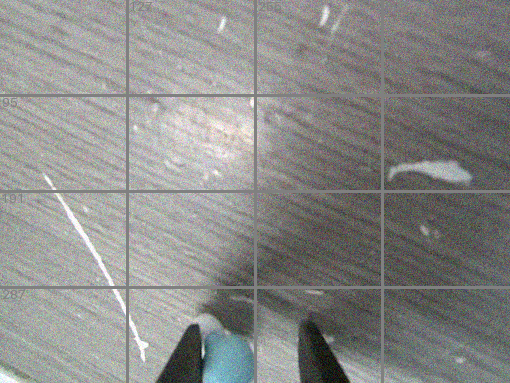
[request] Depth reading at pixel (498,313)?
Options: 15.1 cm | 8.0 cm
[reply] 8.0 cm
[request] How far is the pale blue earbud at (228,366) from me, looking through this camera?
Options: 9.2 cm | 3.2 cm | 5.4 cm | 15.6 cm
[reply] 9.2 cm
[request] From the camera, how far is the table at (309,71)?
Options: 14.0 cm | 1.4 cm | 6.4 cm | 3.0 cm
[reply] 6.4 cm
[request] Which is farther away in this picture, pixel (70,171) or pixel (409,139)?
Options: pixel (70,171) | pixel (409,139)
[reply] pixel (70,171)
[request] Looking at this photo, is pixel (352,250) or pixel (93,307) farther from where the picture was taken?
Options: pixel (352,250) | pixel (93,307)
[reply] pixel (93,307)
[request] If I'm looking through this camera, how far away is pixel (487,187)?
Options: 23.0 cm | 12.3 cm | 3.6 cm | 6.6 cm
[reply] 6.6 cm
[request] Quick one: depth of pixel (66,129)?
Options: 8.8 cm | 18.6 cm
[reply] 8.8 cm
